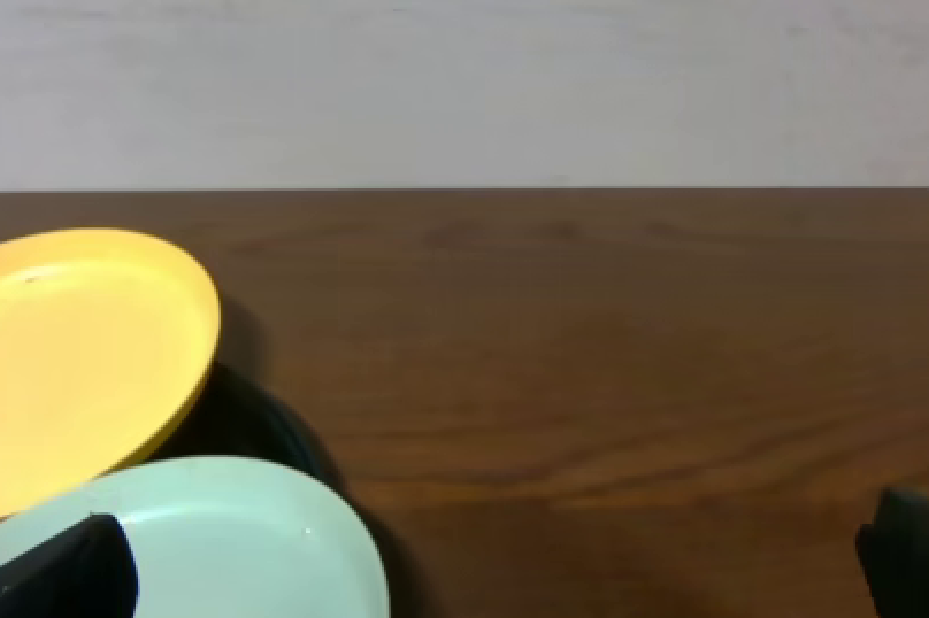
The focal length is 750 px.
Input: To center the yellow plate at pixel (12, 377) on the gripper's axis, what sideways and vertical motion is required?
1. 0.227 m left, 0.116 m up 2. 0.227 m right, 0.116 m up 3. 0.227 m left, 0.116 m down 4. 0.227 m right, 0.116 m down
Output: 3. 0.227 m left, 0.116 m down
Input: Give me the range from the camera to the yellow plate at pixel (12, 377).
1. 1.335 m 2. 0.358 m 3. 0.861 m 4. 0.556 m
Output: 2. 0.358 m
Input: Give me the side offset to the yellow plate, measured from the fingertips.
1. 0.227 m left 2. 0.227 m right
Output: 1. 0.227 m left
